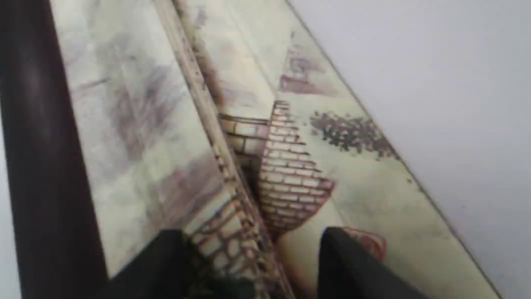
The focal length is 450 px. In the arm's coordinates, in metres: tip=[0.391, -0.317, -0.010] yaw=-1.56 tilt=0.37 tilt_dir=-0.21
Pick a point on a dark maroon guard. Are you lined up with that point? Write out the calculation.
Dark maroon guard: pixel (39, 164)
Spot straight below the gripper: (250, 262)
Gap right in the picture ≈ -0.059 m
Gap up in the picture ≈ 0.028 m
Picture right, in the arm's axes = (cos(yaw), sin(yaw)) = (cos(-1.56), sin(-1.56)) = (0.011, -1.000)
Picture up, in the arm's axes = (-sin(yaw), cos(yaw)) = (1.000, 0.011)
Move = gap right · picture right + gap up · picture up = -0.059 · (0.011, -1.000) + 0.028 · (1.000, 0.011) = (0.027, 0.059) m
Goal = tip + move = (0.391, -0.317) + (0.027, 0.059) = (0.418, -0.258) m
Distance to move = √(0.027² + 0.059²) = 0.065 m
Lined up (within 0.02 m)? 0.065 ≥ 0.02, so no
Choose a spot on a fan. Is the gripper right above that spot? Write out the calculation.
Fan: pixel (288, 170)
Spot straight below the gripper: (250, 262)
Gap right in the picture ≈ 0.013 m
Gap up in the picture ≈ 0.025 m
Picture right, in the arm's axes = (cos(yaw), sin(yaw)) = (cos(-1.56), sin(-1.56)) = (0.011, -1.000)
Picture up, in the arm's axes = (-sin(yaw), cos(yaw)) = (1.000, 0.011)
Move = gap right · picture right + gap up · picture up = 0.013 · (0.011, -1.000) + 0.025 · (1.000, 0.011) = (0.025, -0.013) m
Goal = tip + move = (0.391, -0.317) + (0.025, -0.013) = (0.416, -0.330) m
Distance to move = √(0.025² + (-0.013)²) = 0.028 m
Lined up (within 0.02 m)? 0.028 ≥ 0.02, so no
